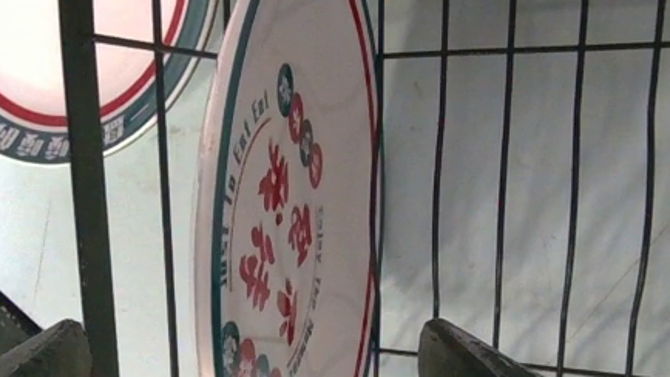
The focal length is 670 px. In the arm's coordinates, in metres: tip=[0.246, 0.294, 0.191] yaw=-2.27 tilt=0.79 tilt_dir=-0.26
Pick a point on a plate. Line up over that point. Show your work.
Plate: at (287, 215)
Going straight down, the gripper lands at: (250, 331)
Error right in the image ≈ -0.007 m (measured in the arm's xy plane; from this camera angle, the point appears right of the landing spot)
Error up in the image ≈ 0.020 m
Image right, in the arm's axes = (cos(yaw), sin(yaw)) = (cos(-2.27), sin(-2.27)) = (-0.644, -0.765)
Image up, in the arm's axes = (-sin(yaw), cos(yaw)) = (0.765, -0.644)
Move = error right * image right + error up * image up = -0.007 * (-0.644, -0.765) + 0.020 * (0.765, -0.644) = (0.020, -0.008) m
Target = tip + move = (0.246, 0.294) + (0.020, -0.008) = (0.266, 0.286) m
Distance to move = sqrt(0.020^2 + (-0.008)^2) = 0.022 m
Lined up to begin with (within 0.02 m)? 0.022 >= 0.02, so no
